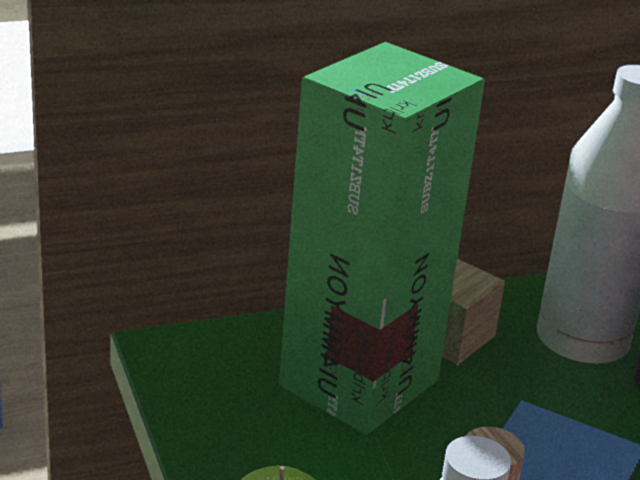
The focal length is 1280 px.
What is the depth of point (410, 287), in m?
0.77
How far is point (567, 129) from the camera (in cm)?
122.9
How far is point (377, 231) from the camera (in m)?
0.73
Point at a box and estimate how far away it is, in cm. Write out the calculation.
Pixel: (375, 230)
Edges: (341, 420), (398, 47)
Size in pixels = √((398 − 341)² + (420 − 47)²) = 377 px
Physical size ≈ 23.4 cm
Distance from the camera = focal length × physical size ÷ size in pixels = 1280 × 23.4 ÷ 377 = 79.4 cm
